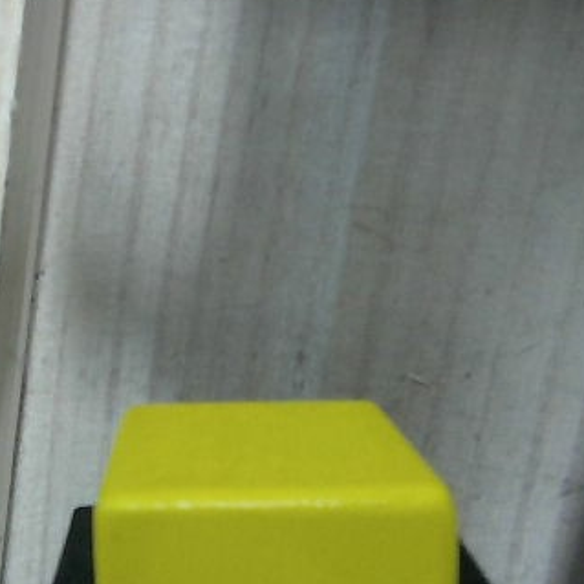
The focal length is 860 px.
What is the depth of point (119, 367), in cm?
22.3
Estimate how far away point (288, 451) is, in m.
0.133
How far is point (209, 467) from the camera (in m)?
0.127
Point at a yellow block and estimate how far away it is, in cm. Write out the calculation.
Pixel: (277, 544)
Endpoints: (96, 561), (456, 561)
Span in pixels = 456 - 96 = 360 px
Actual span ~ 5.0 cm
Depth = focal length * actual span / span in pixels = 860 * 5.0 / 360 = 11.9 cm
